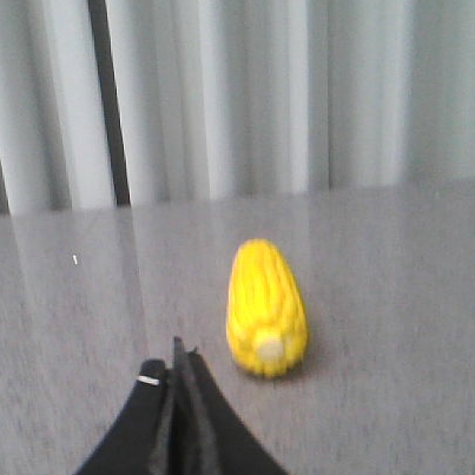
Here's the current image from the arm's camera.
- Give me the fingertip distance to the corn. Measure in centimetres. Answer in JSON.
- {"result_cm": 23.8}
